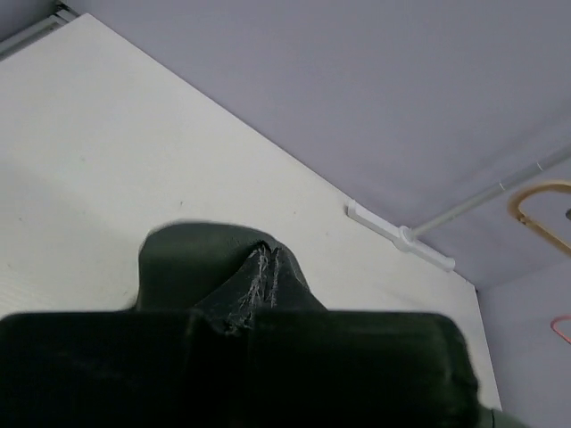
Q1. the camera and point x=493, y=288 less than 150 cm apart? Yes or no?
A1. Yes.

